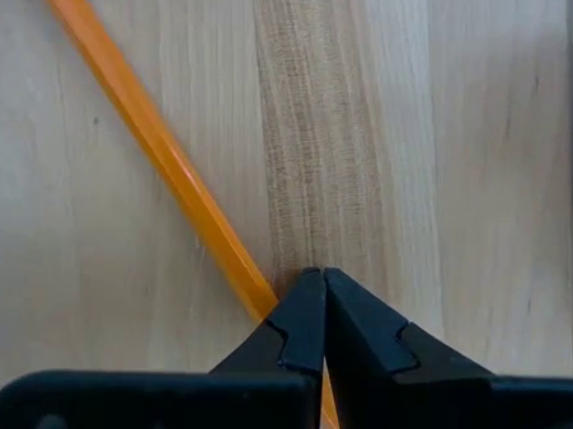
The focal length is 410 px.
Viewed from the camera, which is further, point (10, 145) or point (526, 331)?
point (526, 331)

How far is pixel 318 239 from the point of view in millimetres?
92

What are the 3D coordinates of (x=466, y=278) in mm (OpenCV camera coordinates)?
(42, 15, 98)

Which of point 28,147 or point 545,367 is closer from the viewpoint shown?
point 28,147

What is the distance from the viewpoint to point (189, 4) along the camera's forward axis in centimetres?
8.2

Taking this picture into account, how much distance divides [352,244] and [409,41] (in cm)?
4.6

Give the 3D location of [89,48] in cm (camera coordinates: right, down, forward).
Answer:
(-3.8, -3.2, 7.8)

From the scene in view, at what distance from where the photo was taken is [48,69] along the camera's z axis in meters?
0.078

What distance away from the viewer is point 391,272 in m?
0.095

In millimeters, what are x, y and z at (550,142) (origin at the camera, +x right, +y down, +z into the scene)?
(63, -17, 100)

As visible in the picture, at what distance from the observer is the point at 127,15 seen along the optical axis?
0.260 feet

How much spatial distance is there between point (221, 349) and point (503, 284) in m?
0.069

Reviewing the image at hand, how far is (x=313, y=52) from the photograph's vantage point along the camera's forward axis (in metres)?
0.087

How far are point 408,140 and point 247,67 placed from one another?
3.9 cm

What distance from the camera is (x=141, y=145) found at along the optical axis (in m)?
0.082

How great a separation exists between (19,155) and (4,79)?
15mm

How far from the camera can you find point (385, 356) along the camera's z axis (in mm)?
62

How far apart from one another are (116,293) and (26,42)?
0.173ft

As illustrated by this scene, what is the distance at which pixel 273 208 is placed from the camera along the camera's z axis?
0.089 metres

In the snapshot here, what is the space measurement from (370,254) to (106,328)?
6.0 cm
